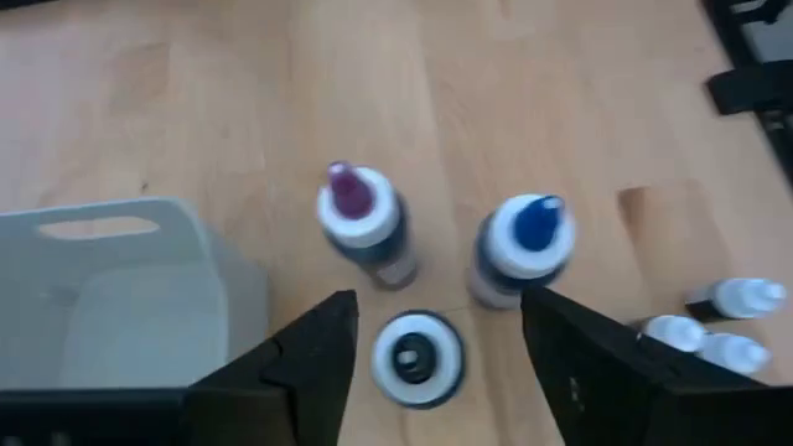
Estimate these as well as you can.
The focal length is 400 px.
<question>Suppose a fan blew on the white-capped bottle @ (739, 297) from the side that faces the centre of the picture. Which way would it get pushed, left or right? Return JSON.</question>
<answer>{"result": "right"}</answer>
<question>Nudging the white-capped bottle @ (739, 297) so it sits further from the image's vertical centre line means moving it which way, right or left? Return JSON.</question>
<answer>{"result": "right"}</answer>
